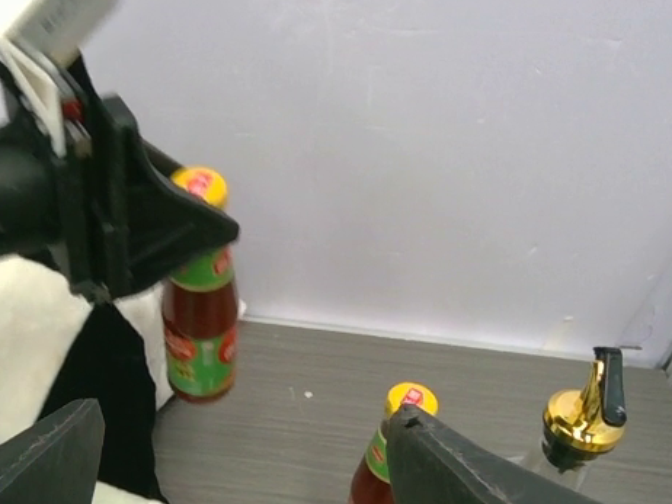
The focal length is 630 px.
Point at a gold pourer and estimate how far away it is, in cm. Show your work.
Location: (581, 413)
Opposite edges: (544, 409), (624, 409)
Size in the image = 624 − 544 = 80 px
Real size ≈ 3.7 cm
Depth = focal length × real size ÷ size in the image = 630 × 3.7 ÷ 80 = 29.1 cm
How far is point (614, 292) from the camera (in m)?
0.682
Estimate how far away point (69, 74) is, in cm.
24.3
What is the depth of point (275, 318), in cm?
76.1
